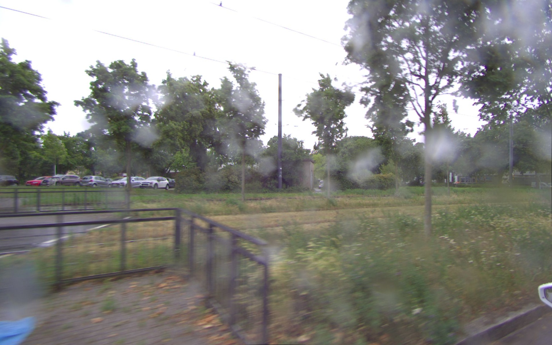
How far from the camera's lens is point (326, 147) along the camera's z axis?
16941 mm

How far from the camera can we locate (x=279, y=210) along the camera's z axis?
12.1 meters

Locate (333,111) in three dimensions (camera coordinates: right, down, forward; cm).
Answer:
(118, -128, 598)

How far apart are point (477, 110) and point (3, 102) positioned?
78.5 ft

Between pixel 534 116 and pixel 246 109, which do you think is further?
pixel 246 109

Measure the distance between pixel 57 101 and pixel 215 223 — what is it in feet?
67.4

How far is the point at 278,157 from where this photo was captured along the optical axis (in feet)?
90.2

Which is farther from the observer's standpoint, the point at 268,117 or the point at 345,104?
the point at 268,117

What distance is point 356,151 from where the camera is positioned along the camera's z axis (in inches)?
2186

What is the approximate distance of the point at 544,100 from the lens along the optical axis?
8057 millimetres

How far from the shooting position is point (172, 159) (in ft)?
215

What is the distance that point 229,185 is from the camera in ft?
82.6

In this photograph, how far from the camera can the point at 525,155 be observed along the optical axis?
49.5m

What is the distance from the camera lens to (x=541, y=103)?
8.39 meters

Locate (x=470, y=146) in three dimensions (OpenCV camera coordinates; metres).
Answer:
(35.24, -4.94, 51.96)

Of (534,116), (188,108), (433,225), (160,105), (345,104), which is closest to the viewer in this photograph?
(345,104)

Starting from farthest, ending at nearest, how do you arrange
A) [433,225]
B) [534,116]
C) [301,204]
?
1. [301,204]
2. [534,116]
3. [433,225]

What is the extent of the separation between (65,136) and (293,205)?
54.9 metres

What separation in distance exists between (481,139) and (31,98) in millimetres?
63267

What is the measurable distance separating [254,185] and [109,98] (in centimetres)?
1329

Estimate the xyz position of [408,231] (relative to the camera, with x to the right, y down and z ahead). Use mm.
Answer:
(2731, 1151, 5950)

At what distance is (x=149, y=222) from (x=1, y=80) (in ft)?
59.6

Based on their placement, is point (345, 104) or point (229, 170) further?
point (229, 170)
